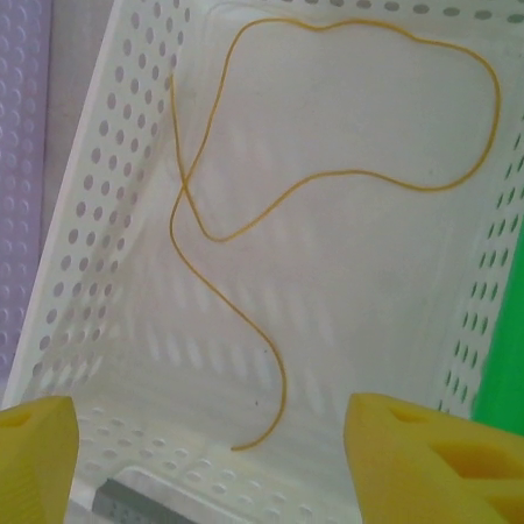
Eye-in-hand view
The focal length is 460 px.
If this photo were placed immediately to the left of another photo, would the grey strip located at [118, 503] be closer to the join than to this photo's outer edge?
no
Viewing the camera frame correctly, on which side of the gripper is the grey strip located at [118, 503], right or left?
left
Suppose a robot drags the white basket located at [374, 280] a little to the left. Relative to the image, is that toward the centre or away from the centre?
toward the centre
